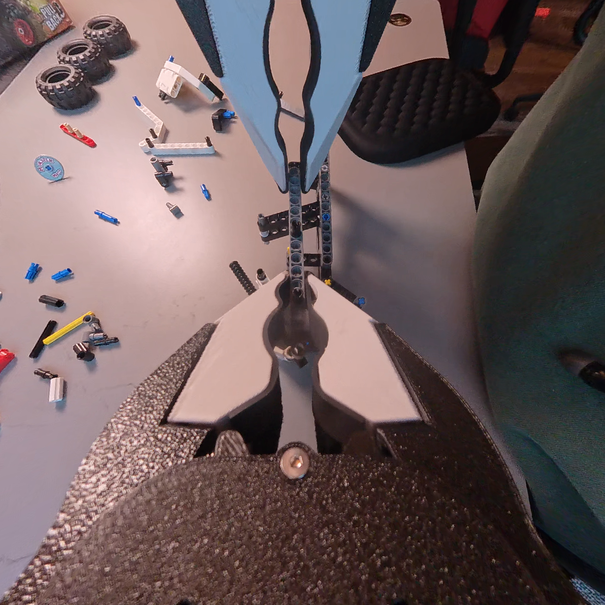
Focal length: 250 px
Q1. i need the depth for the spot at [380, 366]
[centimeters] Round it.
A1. Approximately 8 centimeters.

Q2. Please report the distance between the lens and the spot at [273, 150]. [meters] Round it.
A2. Roughly 0.13 meters.

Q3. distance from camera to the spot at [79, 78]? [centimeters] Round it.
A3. The camera is 30 centimeters from the spot at [79, 78].

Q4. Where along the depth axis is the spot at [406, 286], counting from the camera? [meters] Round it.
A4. About 0.22 meters.

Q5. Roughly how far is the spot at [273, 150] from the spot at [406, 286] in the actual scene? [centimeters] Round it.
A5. ~15 centimeters

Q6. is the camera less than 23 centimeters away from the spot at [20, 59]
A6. nope

